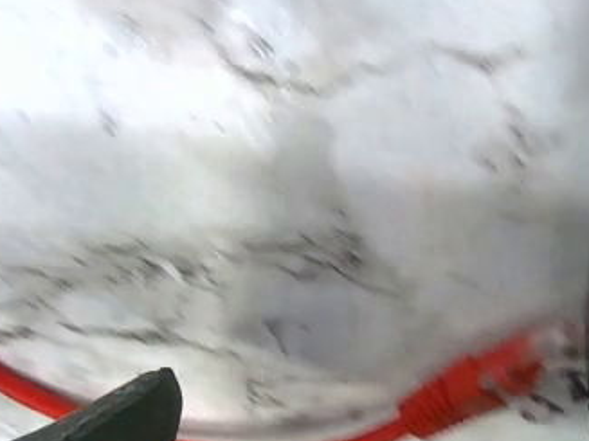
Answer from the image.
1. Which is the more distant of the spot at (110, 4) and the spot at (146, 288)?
the spot at (146, 288)
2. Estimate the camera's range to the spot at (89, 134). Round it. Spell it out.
six inches
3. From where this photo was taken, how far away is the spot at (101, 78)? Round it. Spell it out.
six inches
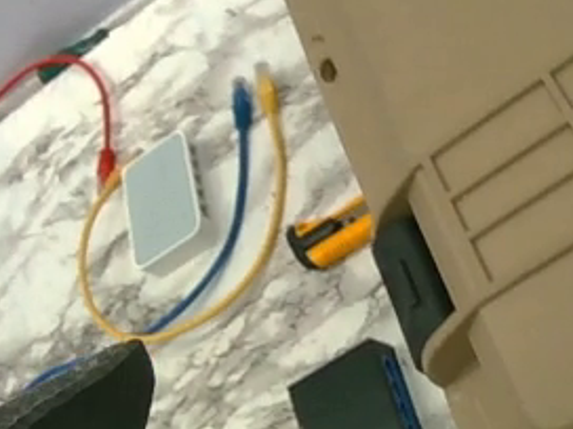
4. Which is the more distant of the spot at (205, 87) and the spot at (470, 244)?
the spot at (205, 87)
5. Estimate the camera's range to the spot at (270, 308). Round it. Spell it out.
twenty-three inches
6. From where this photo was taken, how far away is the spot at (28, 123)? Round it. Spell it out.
thirty-four inches
